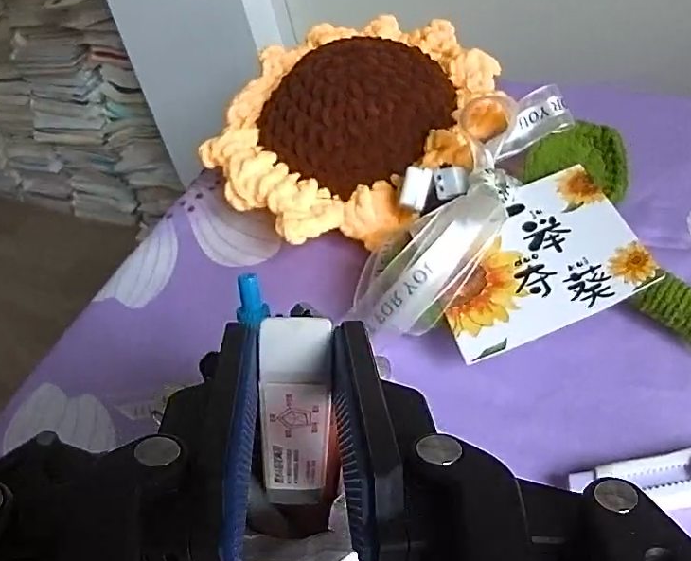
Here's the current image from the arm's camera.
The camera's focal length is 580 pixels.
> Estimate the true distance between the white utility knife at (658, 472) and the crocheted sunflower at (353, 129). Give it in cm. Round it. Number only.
24
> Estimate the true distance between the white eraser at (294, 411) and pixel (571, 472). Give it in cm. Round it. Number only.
16
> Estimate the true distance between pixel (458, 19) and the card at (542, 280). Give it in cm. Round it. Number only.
46
